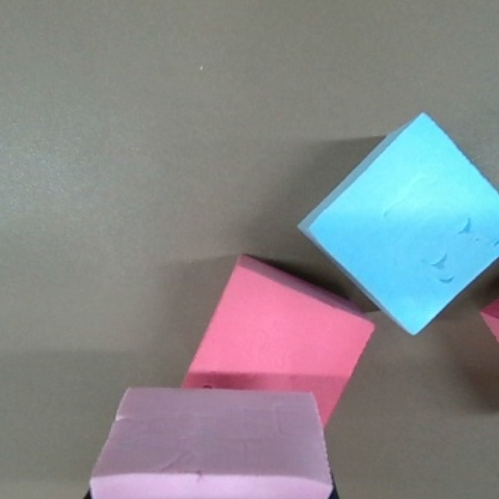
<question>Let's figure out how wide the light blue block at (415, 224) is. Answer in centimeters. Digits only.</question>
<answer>6.1</answer>
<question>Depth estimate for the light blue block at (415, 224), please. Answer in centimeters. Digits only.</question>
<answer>20.6</answer>
